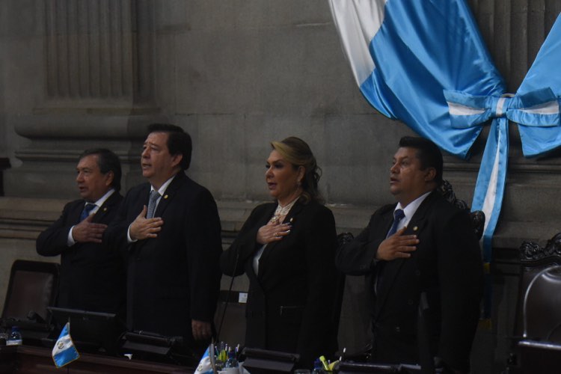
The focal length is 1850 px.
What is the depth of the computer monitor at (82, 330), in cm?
866.4
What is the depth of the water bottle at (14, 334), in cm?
924.6
